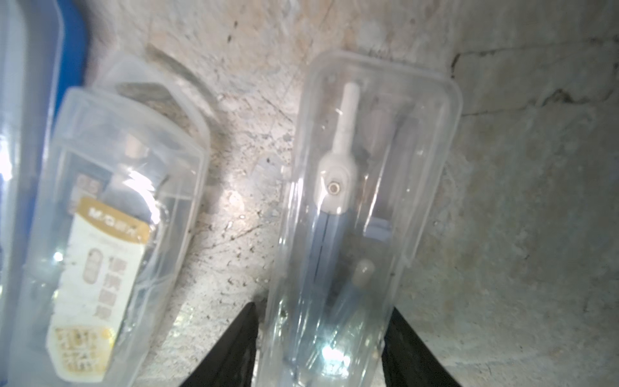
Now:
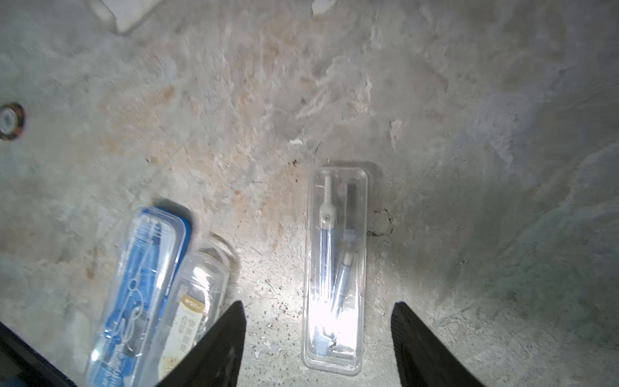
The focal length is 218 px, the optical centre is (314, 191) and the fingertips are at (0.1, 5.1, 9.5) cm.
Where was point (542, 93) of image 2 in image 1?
out of view
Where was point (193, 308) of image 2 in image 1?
[116, 232]
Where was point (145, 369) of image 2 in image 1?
[18, 348]
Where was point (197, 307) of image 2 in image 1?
[129, 231]
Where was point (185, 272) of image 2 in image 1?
[84, 142]
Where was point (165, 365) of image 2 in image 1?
[63, 343]
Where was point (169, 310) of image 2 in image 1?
[52, 231]
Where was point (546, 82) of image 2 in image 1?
out of view
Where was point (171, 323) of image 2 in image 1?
[61, 261]
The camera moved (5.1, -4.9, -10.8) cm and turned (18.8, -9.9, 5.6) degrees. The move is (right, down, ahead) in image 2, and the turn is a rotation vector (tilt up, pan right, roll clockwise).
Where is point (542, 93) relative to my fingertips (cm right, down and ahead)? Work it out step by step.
Same point in image 1: out of view, so can't triangulate
Estimated depth ≈ 16.1 cm
Right of the camera ≈ 16.9 cm
Down from the camera ≈ -6.8 cm
From the fingertips = (right, down, depth) − fingertips = (16.9, -6.8, 16.1) − (0.1, 5.1, 9.5) = (16.8, -11.9, 6.6) cm
Between the fingers? no
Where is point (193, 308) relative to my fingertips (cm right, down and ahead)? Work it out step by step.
Same point in image 1: (116, 232)
Lens distortion: small
With the camera's turn undone = (116, 232) rotated by (-18.8, 9.9, -5.6) degrees = (164, 321)
Parallax in x = 164 − 193 = -29 px
Pixels from centre = 164 − 314 = -150 px
Depth = (focal length × move right − pixels from centre × move ahead) ÷ parallax = (218 × 5.1 − (-150) × (-10.8)) ÷ (-29) = (1111.8 − 1620) ÷ (-29) = -508.2 ÷ (-29) = 17.5 cm
Right of the camera ≈ -9.7 cm
Down from the camera ≈ 8.8 cm
From the fingertips = (right, down, depth) − fingertips = (-9.7, 8.8, 17.5) − (0.1, 5.1, 9.5) = (-9.8, 3.7, 8.0) cm
Between the fingers? no
